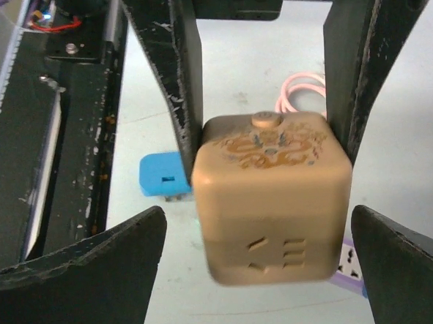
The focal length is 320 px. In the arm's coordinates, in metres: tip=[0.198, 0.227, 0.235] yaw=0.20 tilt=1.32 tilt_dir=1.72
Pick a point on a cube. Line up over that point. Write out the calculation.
Cube: at (271, 197)
Where the gripper would land: (256, 214)
Error right in the image ≈ -0.002 m
Error up in the image ≈ -0.008 m (measured parallel to the ground, though from here the point appears above the landing spot)
Image right, in the arm's axes = (cos(yaw), sin(yaw)) = (cos(0.20), sin(0.20)) = (0.980, 0.199)
Image up, in the arm's axes = (-sin(yaw), cos(yaw)) = (-0.199, 0.980)
Move = error right × image right + error up × image up = -0.002 × (0.980, 0.199) + (-0.008) × (-0.199, 0.980) = (0.000, -0.008) m
Goal = tip + move = (0.198, 0.227) + (0.000, -0.008) = (0.198, 0.219) m
Length of the move = √(0.000² + (-0.008)²) = 0.008 m
Already lined up (within 0.02 m)? 0.008 < 0.02, so yes
